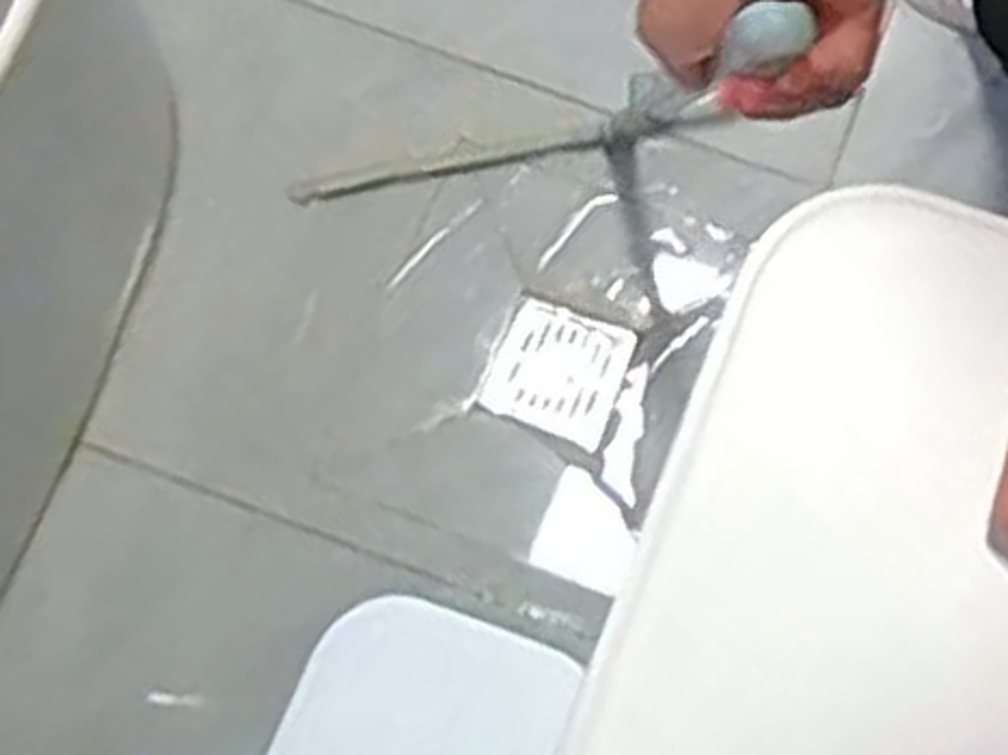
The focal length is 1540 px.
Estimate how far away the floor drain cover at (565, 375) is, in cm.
125.6
